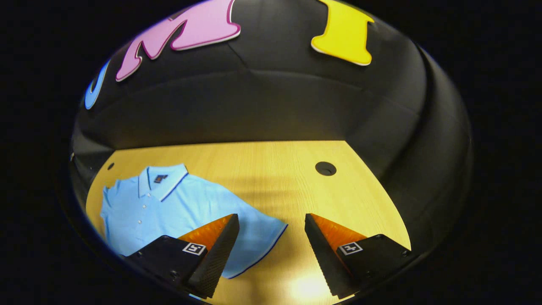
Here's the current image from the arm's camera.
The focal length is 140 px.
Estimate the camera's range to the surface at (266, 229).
~19 centimeters
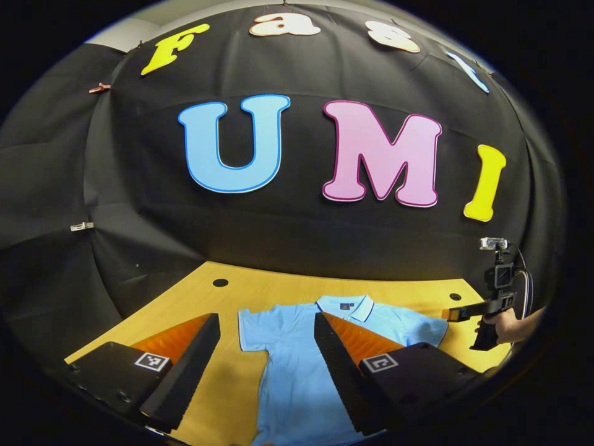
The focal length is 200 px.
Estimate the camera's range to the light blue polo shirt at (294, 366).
~30 centimeters
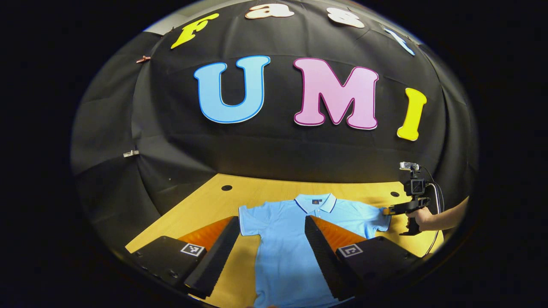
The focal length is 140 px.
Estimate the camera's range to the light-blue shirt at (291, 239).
~32 centimeters
